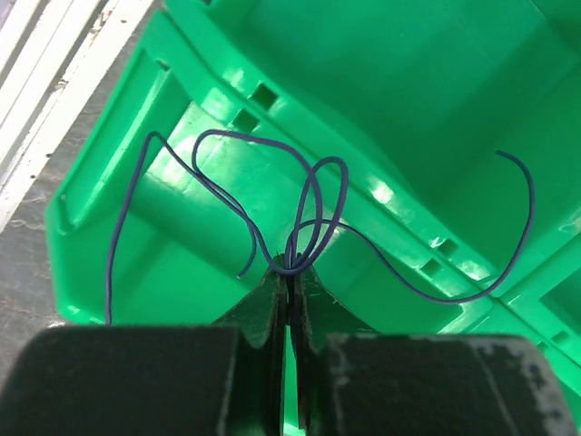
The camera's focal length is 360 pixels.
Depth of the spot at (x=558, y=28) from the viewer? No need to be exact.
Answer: 17 cm.
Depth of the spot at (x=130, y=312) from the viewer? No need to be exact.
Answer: 16 cm.
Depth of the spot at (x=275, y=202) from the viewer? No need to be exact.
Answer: 21 cm.
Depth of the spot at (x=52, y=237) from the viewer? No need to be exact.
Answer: 17 cm.
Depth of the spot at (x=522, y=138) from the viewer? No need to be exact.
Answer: 18 cm.
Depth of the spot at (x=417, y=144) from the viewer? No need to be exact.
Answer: 20 cm.
